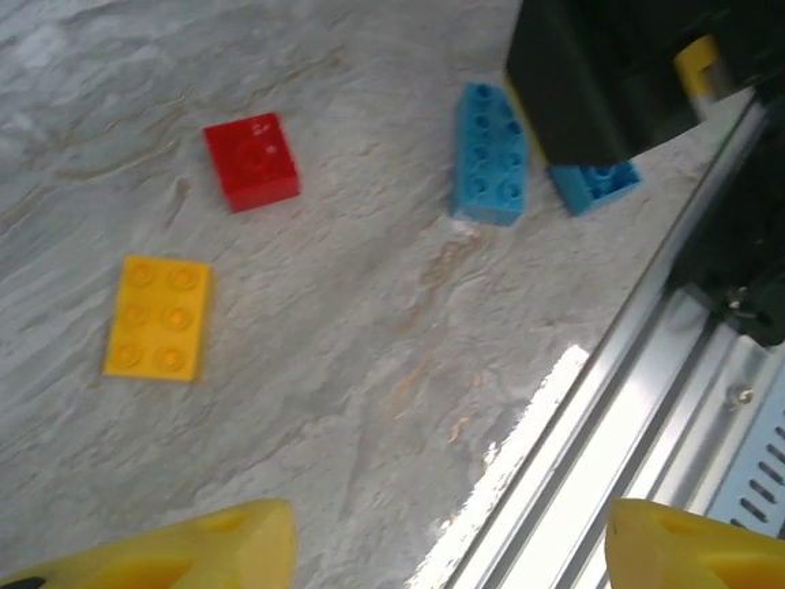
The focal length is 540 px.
Suppose the picture is rotated 270 degrees clockwise. Is the yellow brick near <158, 316> then in the bottom or top half?
A) top B) bottom
B
If someone viewed this photo upside down, would the red brick near <252, 161> look lower than the yellow brick near <158, 316> to them?
A) no B) yes
B
If the red brick near <252, 161> were nudged away from the picture's centre line, which way would it travel, left or right?
A) right B) left
B
If you slide a sheet of paper down over the printed photo from its top edge, which of the yellow brick near <158, 316> or the red brick near <252, 161> gets hidden first?
A) the yellow brick B) the red brick
B
